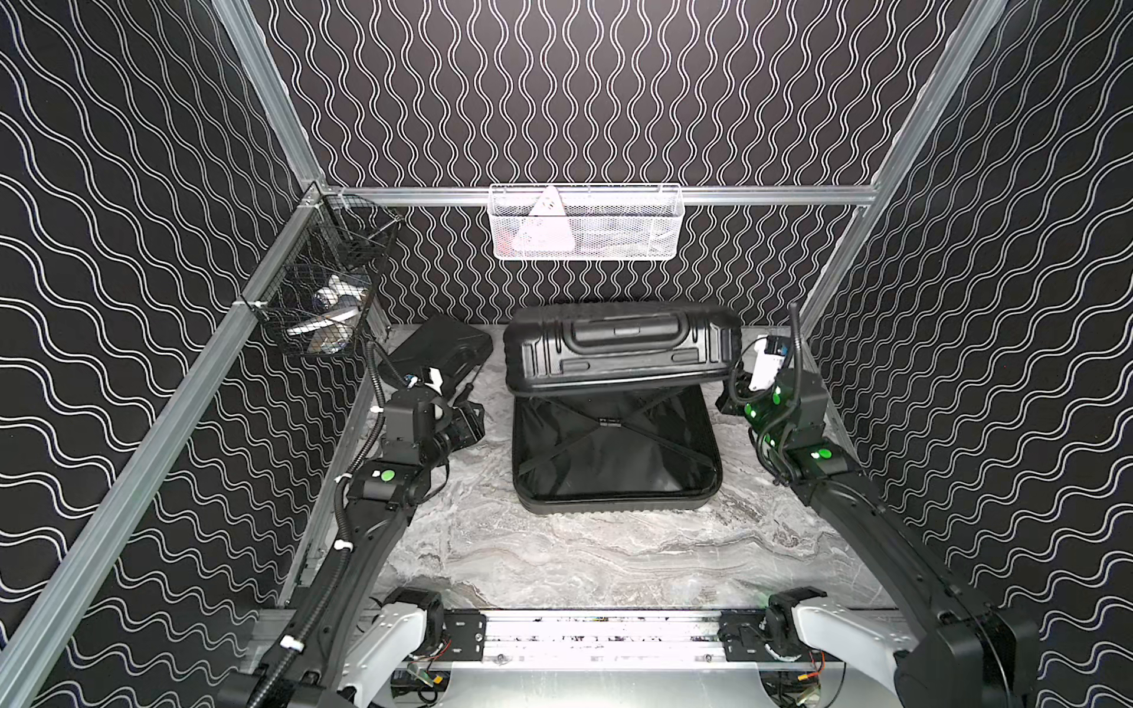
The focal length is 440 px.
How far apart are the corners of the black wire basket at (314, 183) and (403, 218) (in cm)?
19.0
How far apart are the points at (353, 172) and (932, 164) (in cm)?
113.7
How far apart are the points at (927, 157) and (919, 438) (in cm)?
53.3
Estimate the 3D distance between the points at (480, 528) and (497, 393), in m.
0.337
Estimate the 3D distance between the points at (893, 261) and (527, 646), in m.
1.042
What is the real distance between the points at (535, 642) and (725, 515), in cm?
43.6
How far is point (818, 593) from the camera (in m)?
0.666
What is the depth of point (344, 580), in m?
0.449
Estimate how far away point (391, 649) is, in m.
0.559
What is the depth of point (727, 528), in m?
0.880
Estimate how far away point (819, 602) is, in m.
0.642
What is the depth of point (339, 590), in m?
0.443
